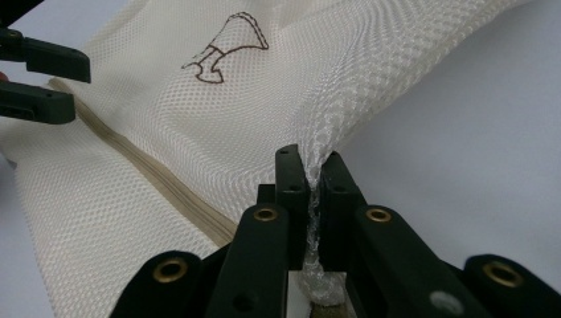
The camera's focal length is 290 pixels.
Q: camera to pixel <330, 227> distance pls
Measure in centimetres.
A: Around 8.0 cm
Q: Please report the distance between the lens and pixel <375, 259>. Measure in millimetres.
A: Around 61 mm
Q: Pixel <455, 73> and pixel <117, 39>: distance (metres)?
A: Around 0.329 m
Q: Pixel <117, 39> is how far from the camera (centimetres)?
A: Around 31.0 cm
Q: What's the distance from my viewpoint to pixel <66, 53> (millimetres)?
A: Around 205 mm
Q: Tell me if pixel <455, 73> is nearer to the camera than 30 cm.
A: Yep
